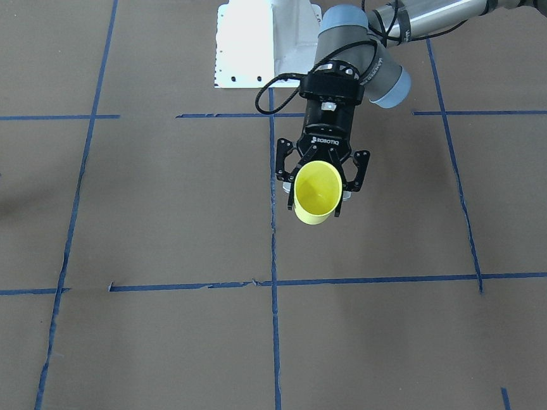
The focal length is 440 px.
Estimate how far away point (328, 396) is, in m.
0.755
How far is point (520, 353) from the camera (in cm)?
80.0
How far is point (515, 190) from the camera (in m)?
0.941
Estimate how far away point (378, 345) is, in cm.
79.6
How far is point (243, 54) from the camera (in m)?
1.050
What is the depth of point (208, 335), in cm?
79.0
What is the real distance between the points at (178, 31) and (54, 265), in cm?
63.4
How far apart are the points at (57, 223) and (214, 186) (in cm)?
31.4
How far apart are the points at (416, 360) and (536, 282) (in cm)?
29.3
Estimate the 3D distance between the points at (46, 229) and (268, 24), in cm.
61.7
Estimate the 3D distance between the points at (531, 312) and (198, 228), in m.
0.667
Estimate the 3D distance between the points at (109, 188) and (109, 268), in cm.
17.7
